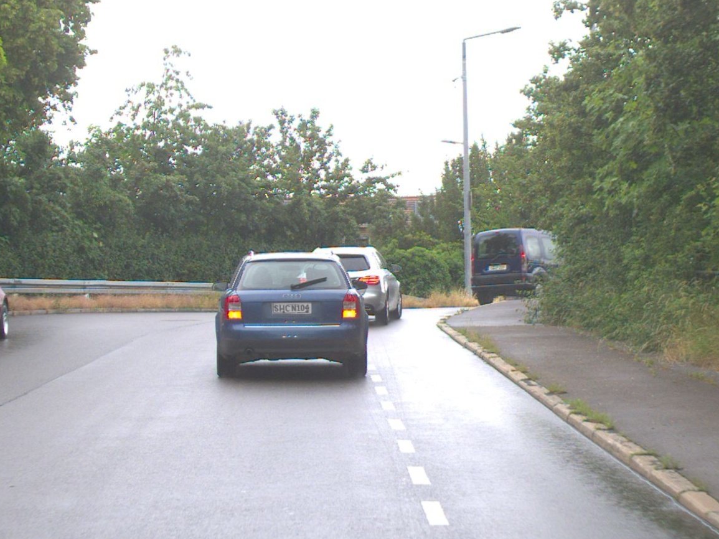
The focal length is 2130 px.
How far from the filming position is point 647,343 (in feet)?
90.5

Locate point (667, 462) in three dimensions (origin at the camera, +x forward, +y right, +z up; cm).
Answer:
(1473, 212, -132)

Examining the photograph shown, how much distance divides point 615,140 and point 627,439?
43.8ft

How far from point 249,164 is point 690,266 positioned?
34.7 meters

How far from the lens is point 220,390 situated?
73.6ft

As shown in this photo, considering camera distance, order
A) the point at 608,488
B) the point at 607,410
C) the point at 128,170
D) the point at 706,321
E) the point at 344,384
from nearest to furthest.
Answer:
the point at 608,488 → the point at 607,410 → the point at 344,384 → the point at 706,321 → the point at 128,170

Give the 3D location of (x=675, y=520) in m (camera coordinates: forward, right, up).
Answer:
(12.30, 1.82, -1.43)

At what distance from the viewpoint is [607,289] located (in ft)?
121

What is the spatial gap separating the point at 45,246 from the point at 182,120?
7930 mm

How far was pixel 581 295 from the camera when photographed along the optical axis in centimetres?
3830

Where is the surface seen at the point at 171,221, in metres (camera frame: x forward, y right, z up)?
(59.45, -5.25, 1.34)

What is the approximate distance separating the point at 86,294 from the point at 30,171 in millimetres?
3842

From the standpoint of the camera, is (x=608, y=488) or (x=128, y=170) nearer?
(x=608, y=488)

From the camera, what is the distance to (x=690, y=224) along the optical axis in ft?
91.2

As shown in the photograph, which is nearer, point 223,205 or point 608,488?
point 608,488

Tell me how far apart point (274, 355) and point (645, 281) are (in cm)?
1001

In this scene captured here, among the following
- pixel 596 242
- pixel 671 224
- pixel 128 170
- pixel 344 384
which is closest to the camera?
pixel 344 384

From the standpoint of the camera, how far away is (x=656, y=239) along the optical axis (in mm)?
31212

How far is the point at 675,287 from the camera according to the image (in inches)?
1107

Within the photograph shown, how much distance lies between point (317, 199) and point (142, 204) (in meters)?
7.37

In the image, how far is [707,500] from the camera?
1287cm

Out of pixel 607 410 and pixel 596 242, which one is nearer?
pixel 607 410

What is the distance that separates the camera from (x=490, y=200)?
74.0 metres
